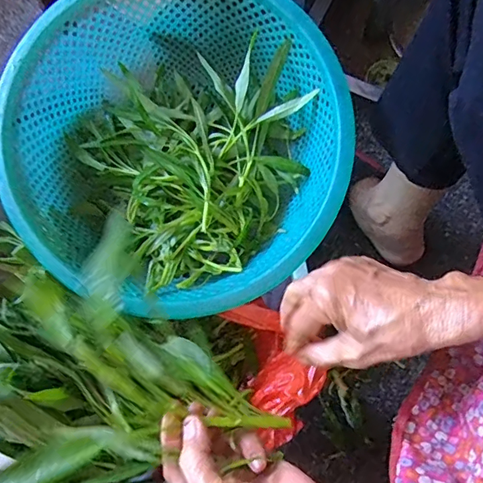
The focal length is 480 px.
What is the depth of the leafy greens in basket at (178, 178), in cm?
54.2
